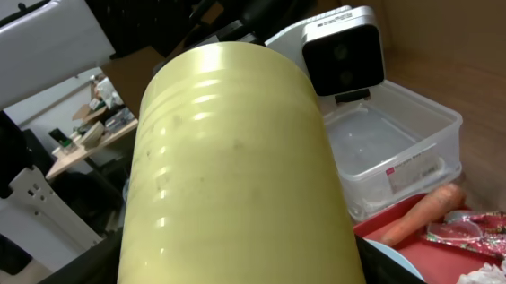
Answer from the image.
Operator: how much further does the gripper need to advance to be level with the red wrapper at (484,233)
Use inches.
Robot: It's 7.9 in.
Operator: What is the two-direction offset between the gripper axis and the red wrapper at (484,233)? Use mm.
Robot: In the end effector's frame, pointing the fingers straight at the red wrapper at (484,233) calls for a shift of 302 mm to the right and 184 mm down.
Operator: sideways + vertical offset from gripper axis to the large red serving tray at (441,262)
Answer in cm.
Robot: It's 26.2 cm to the right and 22.8 cm down.
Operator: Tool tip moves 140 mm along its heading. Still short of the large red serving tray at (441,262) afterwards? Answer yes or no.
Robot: Yes
